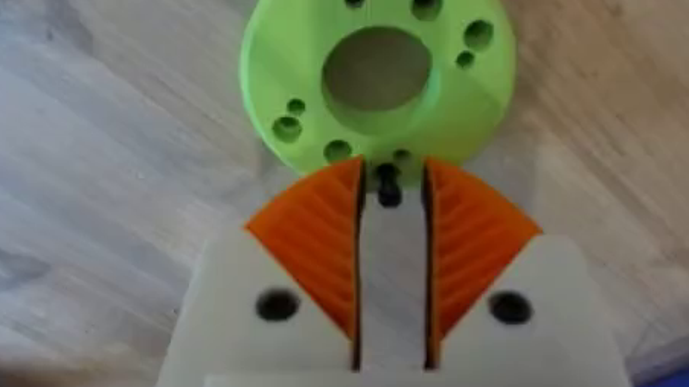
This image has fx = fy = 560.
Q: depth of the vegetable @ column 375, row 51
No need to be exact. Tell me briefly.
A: The z-distance from the camera to the vegetable @ column 375, row 51 is 0.19 m.
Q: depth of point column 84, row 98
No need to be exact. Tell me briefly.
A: The z-distance from the camera to point column 84, row 98 is 0.20 m.
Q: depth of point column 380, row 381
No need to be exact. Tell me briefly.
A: The z-distance from the camera to point column 380, row 381 is 0.11 m.
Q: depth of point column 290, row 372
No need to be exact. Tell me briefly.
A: The z-distance from the camera to point column 290, row 372 is 0.12 m.
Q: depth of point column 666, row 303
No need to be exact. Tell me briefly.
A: The z-distance from the camera to point column 666, row 303 is 0.26 m.
